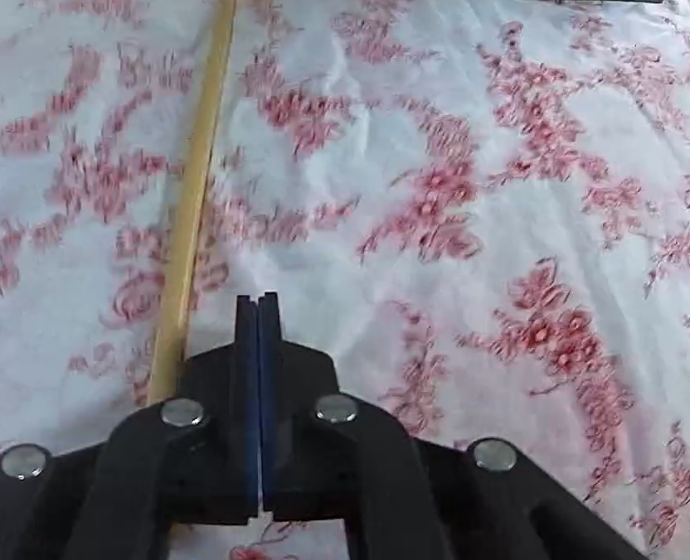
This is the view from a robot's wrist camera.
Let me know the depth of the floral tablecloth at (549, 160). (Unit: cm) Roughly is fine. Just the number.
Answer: 17
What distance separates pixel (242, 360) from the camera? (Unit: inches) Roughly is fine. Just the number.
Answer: 4
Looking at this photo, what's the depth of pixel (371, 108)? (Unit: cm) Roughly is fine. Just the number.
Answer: 18
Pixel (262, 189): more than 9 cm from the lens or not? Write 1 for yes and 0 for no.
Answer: 1
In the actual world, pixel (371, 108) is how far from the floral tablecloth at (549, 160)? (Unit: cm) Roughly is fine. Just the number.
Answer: 7
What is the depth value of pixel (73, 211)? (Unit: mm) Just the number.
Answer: 145
